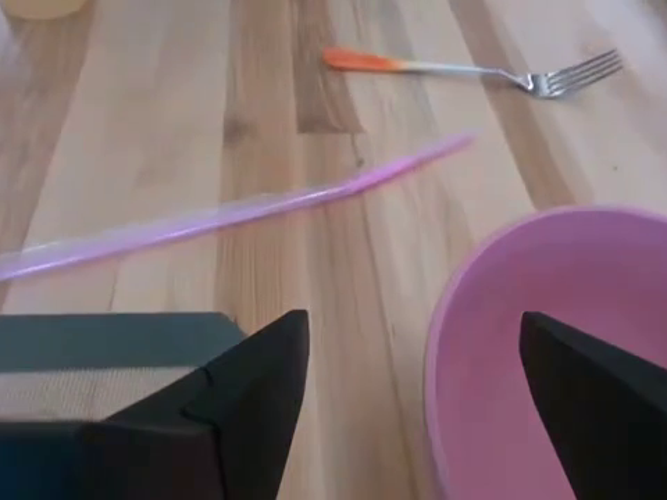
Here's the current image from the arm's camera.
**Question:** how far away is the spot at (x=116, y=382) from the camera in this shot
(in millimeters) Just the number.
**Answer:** 182

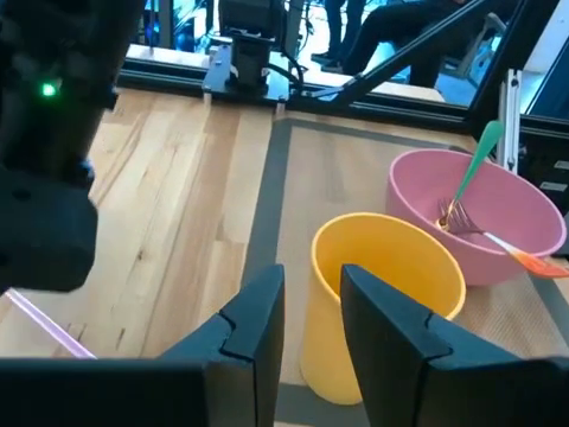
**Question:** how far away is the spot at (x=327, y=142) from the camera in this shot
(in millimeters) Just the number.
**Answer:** 524

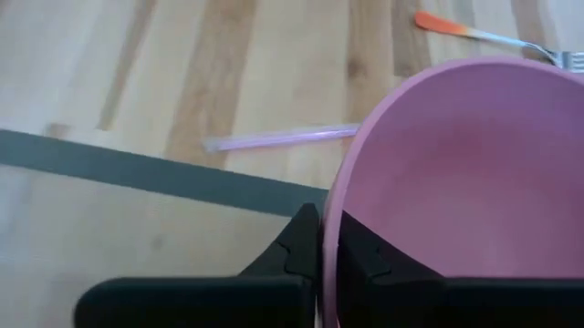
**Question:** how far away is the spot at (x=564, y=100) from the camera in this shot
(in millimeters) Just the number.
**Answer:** 115

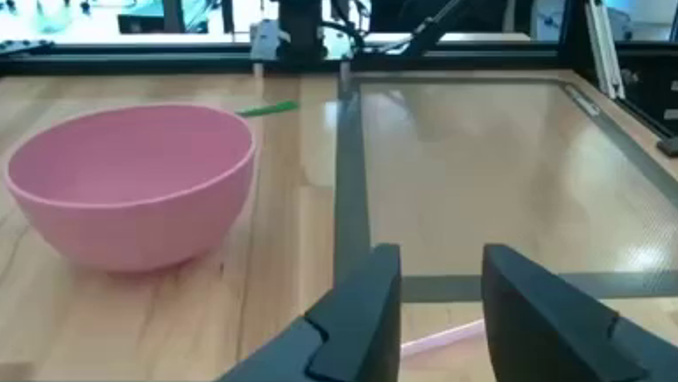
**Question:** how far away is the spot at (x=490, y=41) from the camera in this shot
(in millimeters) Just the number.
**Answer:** 794

